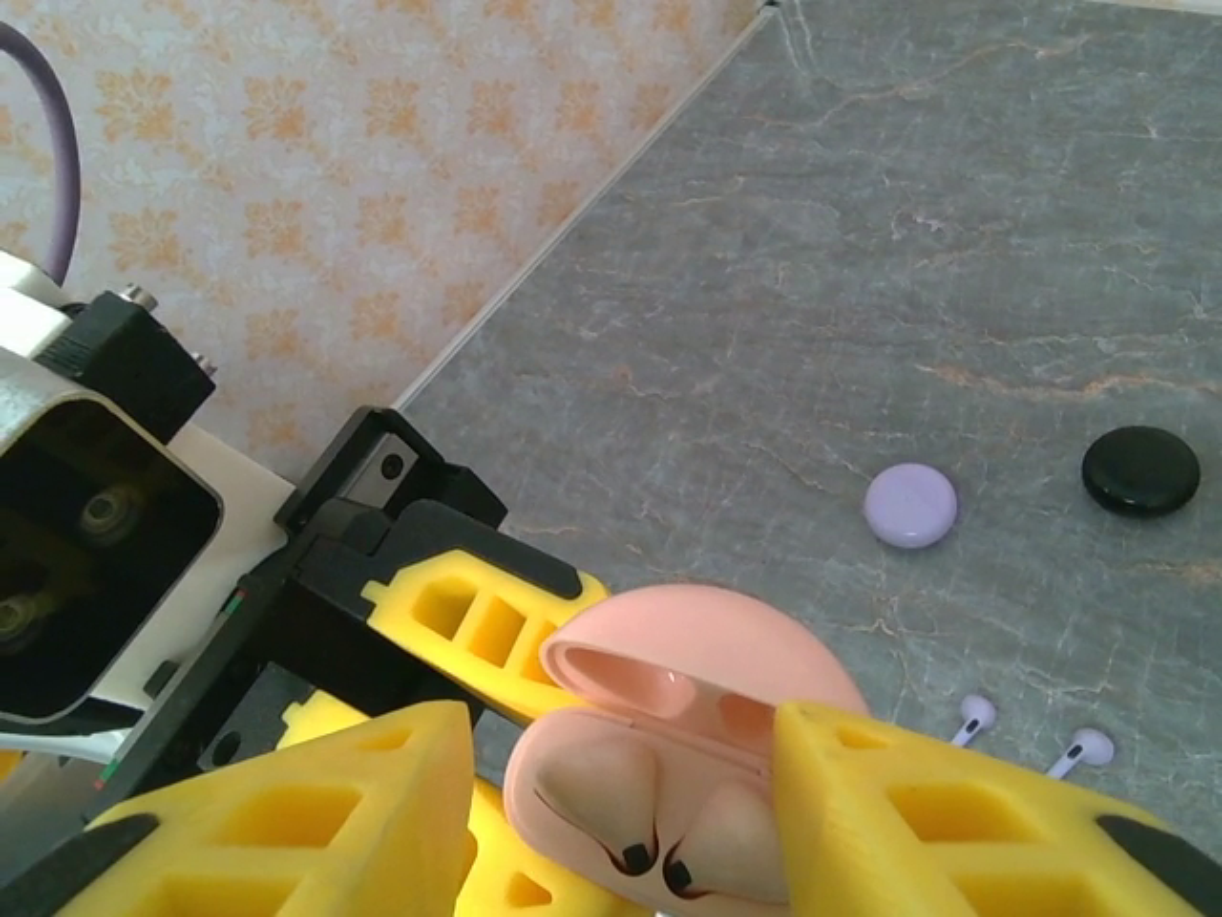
Query: Give your best guess for how wide the purple disc at pixel x=911, y=507 is. Reply in plain English.
Result: To fit around the purple disc at pixel x=911, y=507, the fingers should spread 49 millimeters.
Query: What's the camera depth reading for the black disc at pixel x=1140, y=470? Reply in plain English.
Result: By my estimate, the black disc at pixel x=1140, y=470 is 369 millimeters from the camera.
